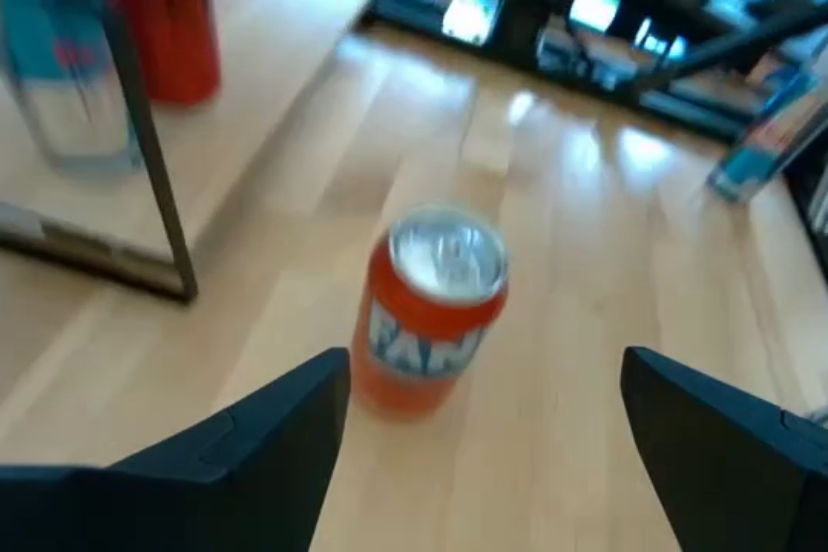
Prompt: The red can at (174, 23) is the target. How far do I shift sideways and vertically to align? A rough figure will do.
Response: left by 17 cm, up by 10 cm

Prompt: Would the gripper still be short of the red can at (174, 23) after advancing 10 cm in the direction it points?
Response: yes

